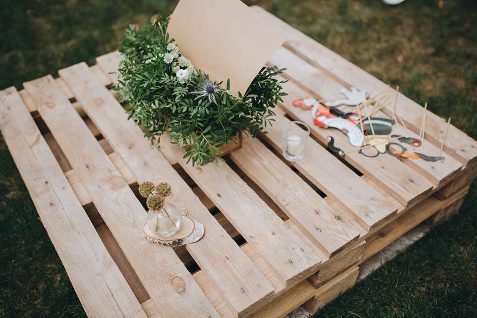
physical length of the pile of paper props at x=366, y=124: 377 millimetres
distance from camera to the wooden dowel stick at x=395, y=110: 1106 millimetres
range to the bouquet of greenery at x=189, y=96: 914 millimetres
true length of the wooden slice coaster at x=179, y=236: 113 millimetres
